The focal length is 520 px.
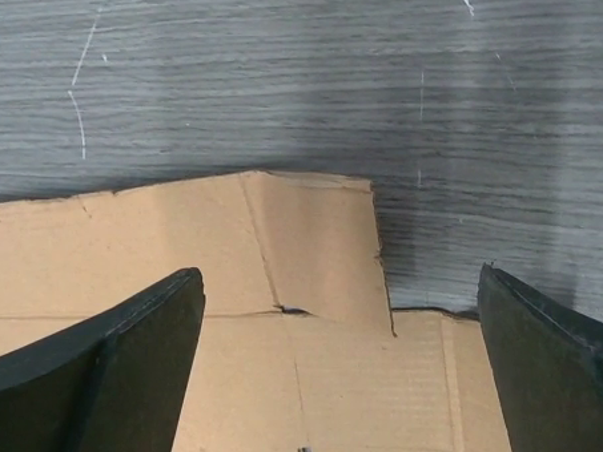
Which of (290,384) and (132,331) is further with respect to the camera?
(290,384)

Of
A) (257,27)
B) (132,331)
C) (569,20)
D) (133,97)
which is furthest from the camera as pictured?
(133,97)

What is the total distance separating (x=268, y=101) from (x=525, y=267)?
0.109 m

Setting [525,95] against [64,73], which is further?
[64,73]

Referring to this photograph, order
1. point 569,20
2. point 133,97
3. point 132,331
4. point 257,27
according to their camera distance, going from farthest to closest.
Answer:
1. point 133,97
2. point 257,27
3. point 569,20
4. point 132,331

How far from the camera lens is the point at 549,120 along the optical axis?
0.159 meters

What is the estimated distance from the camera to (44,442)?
0.248 feet

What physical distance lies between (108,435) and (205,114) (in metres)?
0.136

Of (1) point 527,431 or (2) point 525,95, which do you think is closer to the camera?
(1) point 527,431

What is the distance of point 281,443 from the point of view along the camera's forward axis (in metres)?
0.228

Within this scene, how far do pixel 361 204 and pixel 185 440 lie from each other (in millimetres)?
149

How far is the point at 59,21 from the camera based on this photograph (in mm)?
220

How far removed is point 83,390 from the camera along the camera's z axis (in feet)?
0.282

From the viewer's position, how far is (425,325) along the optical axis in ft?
0.626

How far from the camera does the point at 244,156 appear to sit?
0.203 meters

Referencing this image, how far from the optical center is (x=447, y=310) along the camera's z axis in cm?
18.6

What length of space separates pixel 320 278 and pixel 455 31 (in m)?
0.098

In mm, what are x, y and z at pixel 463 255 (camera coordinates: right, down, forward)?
(57, 10, 180)

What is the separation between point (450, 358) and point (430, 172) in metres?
0.069

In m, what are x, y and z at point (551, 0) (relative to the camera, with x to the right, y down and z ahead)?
(0.076, -0.069, 0.151)

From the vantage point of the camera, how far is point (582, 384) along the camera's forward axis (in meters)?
0.080

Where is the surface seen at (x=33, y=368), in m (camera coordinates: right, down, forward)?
(-0.040, 0.022, 0.082)

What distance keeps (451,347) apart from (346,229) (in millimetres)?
59
